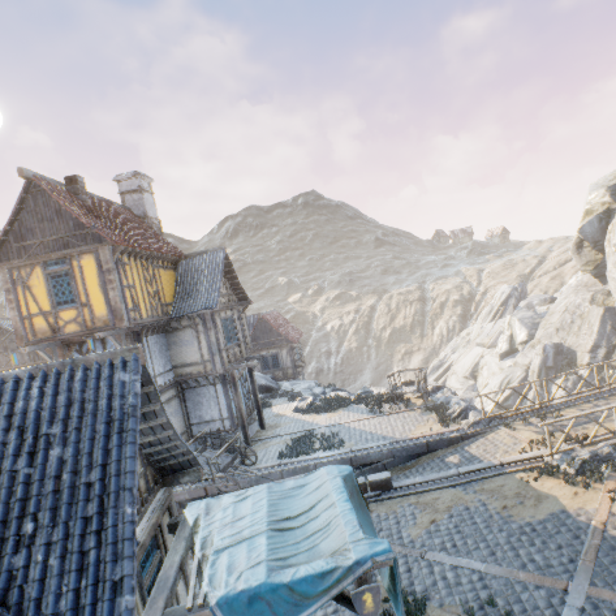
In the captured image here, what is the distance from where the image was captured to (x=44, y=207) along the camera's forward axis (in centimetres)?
1623

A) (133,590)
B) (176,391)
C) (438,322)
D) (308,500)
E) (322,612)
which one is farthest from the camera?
(438,322)

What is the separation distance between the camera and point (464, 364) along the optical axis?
48174mm

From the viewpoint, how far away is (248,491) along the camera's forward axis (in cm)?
839

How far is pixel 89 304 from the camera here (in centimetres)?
1609

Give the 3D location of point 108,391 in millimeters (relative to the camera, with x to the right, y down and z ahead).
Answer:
(-2871, 1232, 6376)

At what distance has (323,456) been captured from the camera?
1715 centimetres

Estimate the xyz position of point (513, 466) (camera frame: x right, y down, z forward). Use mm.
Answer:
(6670, 5157, 12813)

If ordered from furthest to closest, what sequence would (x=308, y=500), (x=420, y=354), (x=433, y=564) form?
(x=420, y=354) > (x=433, y=564) > (x=308, y=500)

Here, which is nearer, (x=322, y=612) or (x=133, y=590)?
(x=133, y=590)

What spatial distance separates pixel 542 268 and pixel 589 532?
2521 inches

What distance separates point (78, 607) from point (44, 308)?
13911 millimetres

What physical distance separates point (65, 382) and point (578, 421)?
53.9 feet

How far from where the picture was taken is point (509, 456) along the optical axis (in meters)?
13.9

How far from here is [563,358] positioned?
34569 millimetres

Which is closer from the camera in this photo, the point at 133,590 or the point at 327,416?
the point at 133,590

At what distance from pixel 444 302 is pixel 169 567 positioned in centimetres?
6578

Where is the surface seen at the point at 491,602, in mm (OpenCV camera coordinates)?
(3650, 5842, 7860)

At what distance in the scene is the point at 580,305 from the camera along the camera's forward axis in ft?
118

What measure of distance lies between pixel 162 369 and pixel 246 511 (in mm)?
12975

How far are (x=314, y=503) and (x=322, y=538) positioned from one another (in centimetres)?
112

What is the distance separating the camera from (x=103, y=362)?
6.70 m

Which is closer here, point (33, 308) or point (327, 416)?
point (33, 308)
